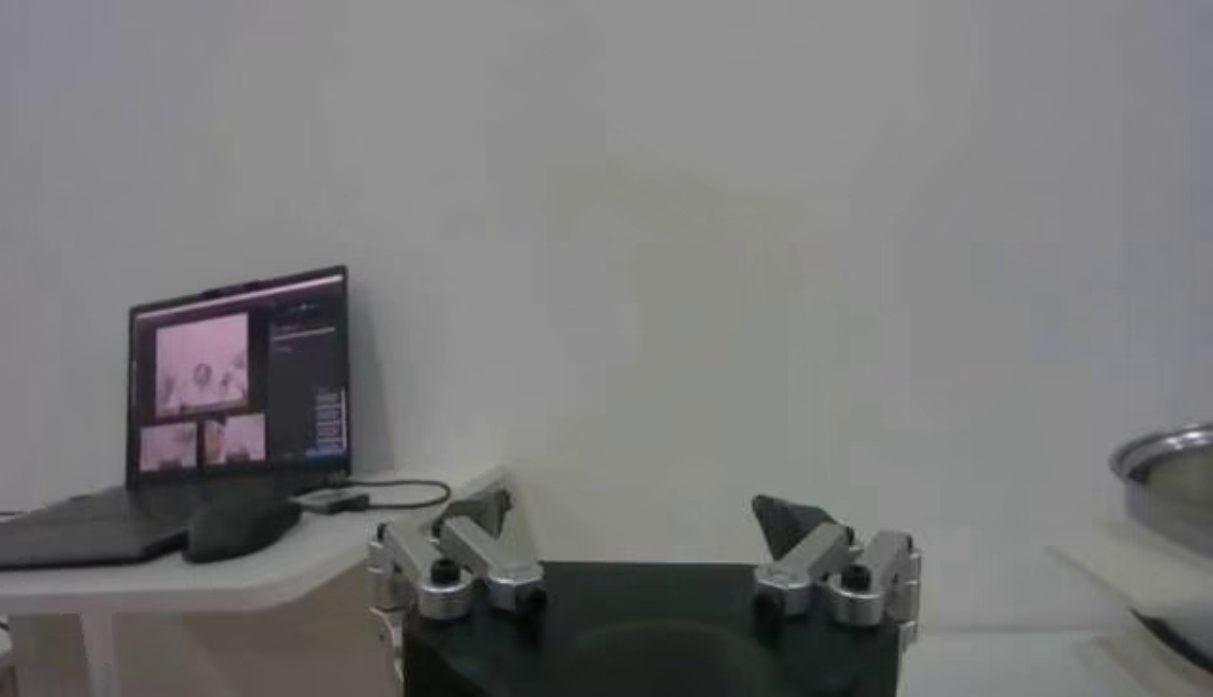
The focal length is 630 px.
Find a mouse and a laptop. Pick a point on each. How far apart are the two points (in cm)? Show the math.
Mouse: pixel (237, 525), depth ≈ 46.0 cm
Laptop: pixel (237, 381), depth ≈ 75.6 cm
Offset across the image ≈ 20.0 cm
Depth offset = 75.6 - 46.0 = 29.6 cm
Distance = sqrt(offset across the image^2 + depth offset^2) = sqrt(20.0^2 + 29.6^2) = 35.7 cm
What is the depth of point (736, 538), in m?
0.638
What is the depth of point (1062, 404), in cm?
57.0
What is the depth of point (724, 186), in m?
0.649
